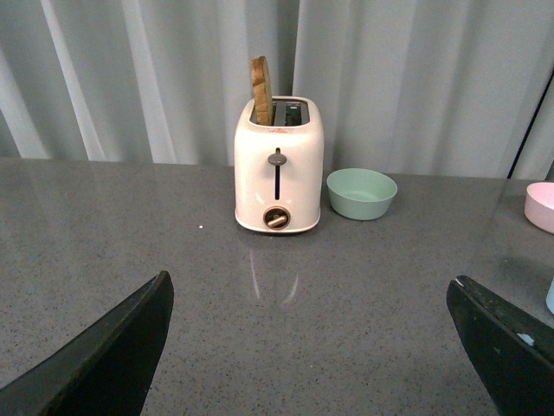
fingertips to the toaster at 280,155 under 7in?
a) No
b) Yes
a)
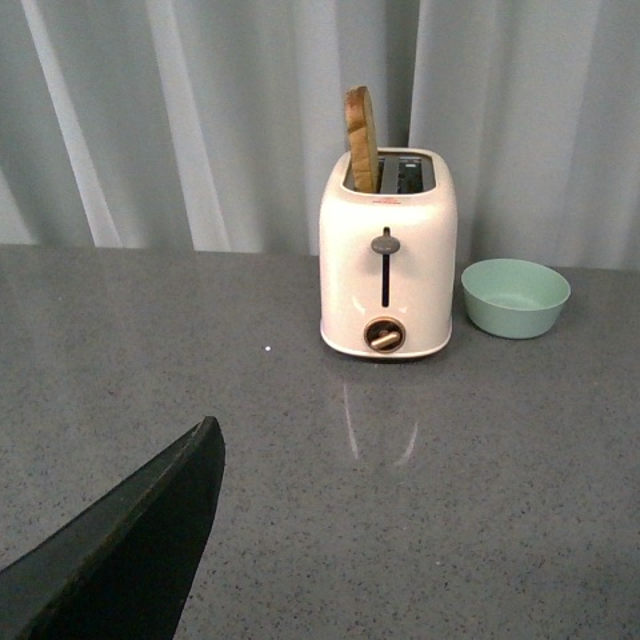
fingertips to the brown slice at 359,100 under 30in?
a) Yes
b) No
a)
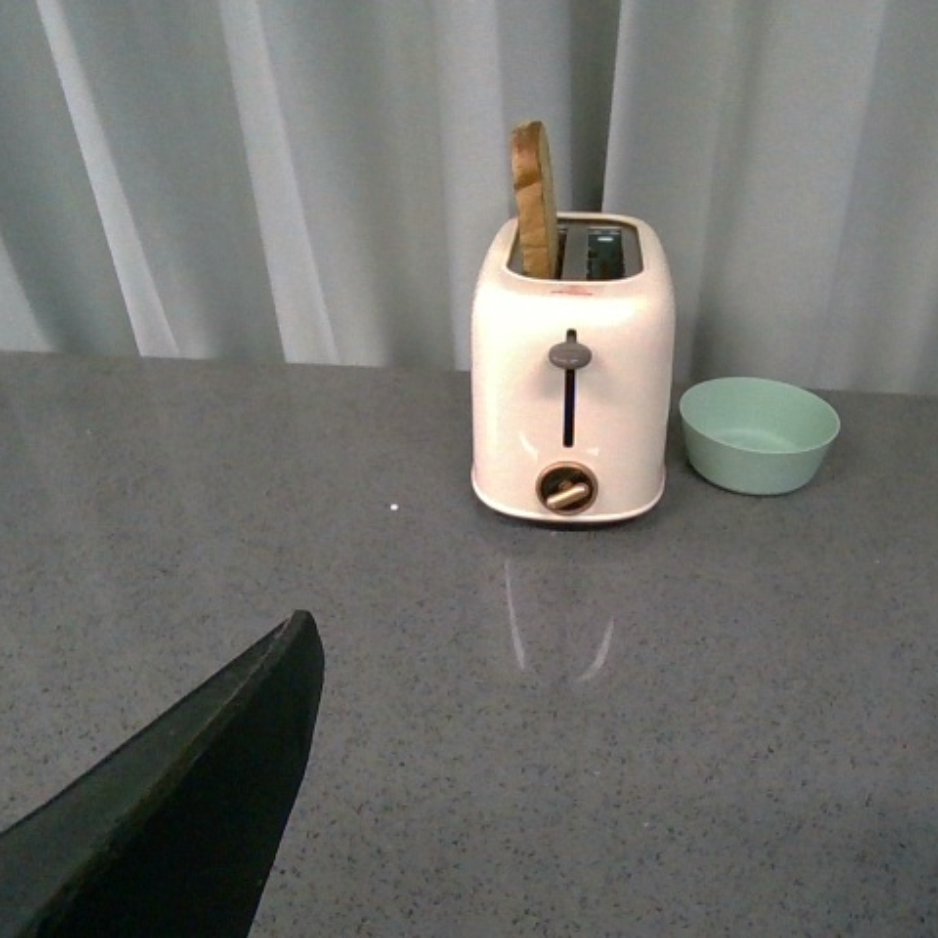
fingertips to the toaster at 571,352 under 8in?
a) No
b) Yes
a)
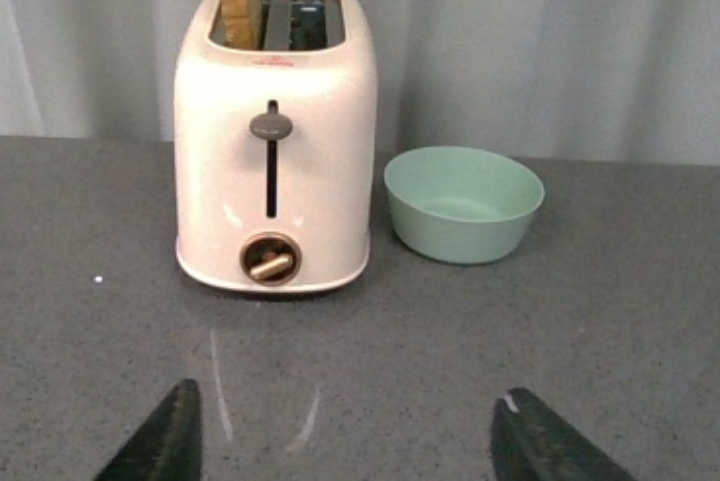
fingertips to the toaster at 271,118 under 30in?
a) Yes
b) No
a)
